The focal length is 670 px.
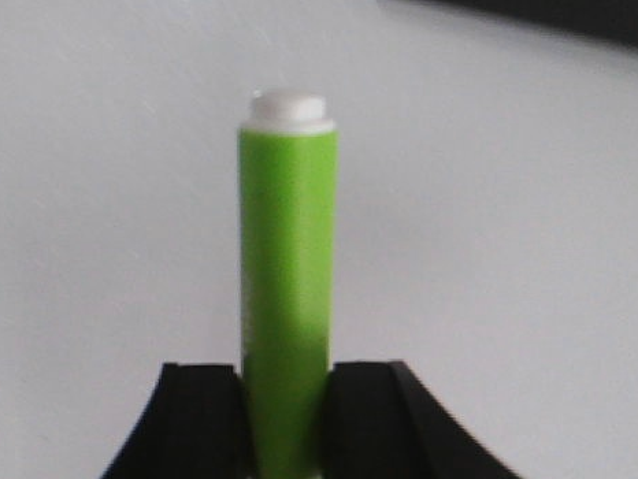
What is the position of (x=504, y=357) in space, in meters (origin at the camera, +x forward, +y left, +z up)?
(0.226, -0.060, -0.039)

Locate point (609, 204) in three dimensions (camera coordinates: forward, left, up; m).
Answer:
(0.231, -0.095, 0.012)

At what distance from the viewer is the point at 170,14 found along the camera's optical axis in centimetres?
22.9

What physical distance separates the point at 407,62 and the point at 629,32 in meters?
0.07

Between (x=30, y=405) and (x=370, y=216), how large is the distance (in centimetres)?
12.9

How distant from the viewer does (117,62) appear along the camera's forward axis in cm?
22.8

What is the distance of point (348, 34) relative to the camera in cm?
23.1

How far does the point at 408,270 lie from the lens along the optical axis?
0.744 feet

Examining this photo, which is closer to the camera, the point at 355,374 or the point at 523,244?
the point at 355,374

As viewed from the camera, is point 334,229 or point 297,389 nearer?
point 297,389

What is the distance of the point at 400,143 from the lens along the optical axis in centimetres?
23.0

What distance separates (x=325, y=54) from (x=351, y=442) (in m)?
0.17

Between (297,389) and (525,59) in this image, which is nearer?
(297,389)

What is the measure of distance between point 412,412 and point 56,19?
0.640ft

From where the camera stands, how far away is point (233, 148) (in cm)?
22.8

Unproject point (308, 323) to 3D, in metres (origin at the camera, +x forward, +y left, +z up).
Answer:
(0.099, 0.002, -0.012)

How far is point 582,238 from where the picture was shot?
0.23 metres

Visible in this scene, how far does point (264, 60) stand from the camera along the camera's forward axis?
230 millimetres

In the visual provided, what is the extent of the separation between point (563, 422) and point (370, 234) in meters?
0.09

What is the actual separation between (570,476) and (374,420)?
15.4 cm

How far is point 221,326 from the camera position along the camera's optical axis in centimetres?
22.3
